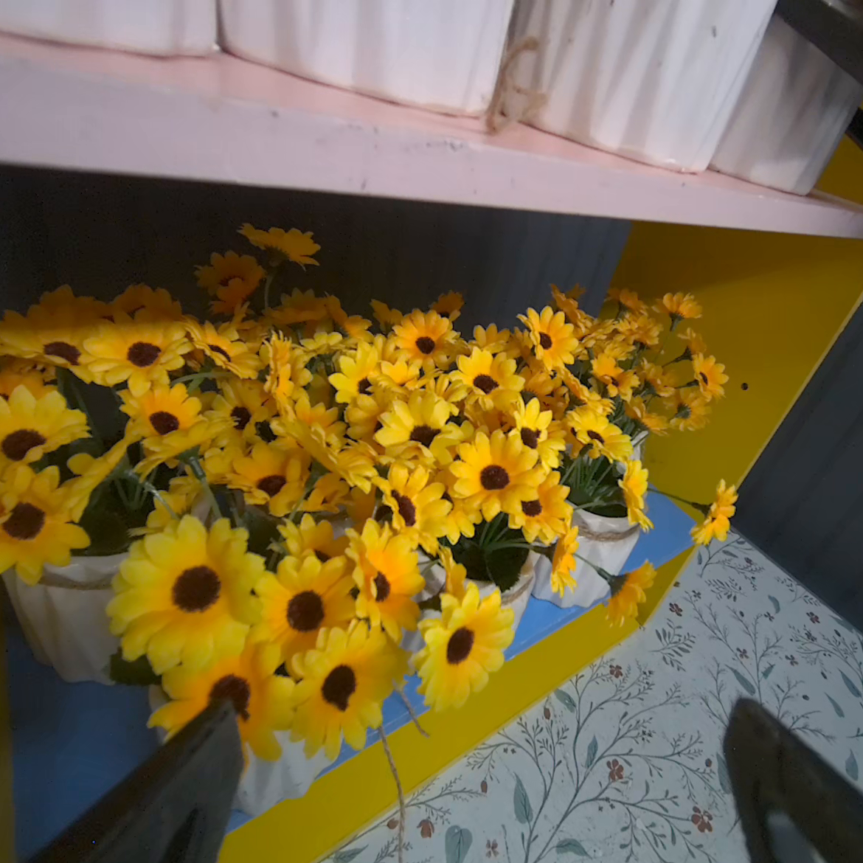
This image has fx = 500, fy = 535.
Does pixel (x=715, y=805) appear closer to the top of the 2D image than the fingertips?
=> no
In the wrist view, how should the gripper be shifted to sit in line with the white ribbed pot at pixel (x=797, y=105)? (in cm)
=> right 13.4 centimeters and up 11.2 centimeters
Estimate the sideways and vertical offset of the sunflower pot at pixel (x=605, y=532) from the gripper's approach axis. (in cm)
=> right 8.1 centimeters and down 10.5 centimeters
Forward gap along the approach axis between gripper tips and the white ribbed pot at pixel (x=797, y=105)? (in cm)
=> 18.4 centimeters
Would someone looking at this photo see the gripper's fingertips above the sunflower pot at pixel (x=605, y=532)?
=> no
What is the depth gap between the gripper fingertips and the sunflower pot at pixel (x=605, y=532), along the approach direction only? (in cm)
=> 19.8 centimeters
